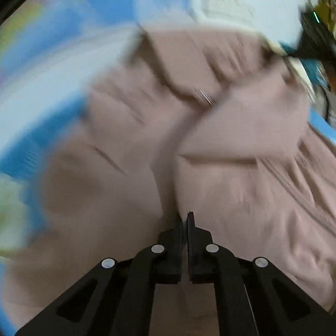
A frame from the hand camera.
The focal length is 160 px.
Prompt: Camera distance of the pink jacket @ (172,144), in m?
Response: 0.205 m

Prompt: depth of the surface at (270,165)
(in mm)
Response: 185 mm

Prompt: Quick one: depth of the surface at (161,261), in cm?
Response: 6.9 cm

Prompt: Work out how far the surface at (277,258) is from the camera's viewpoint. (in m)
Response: 0.114 m

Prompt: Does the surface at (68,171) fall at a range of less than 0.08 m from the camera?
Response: no

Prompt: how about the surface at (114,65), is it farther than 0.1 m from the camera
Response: yes

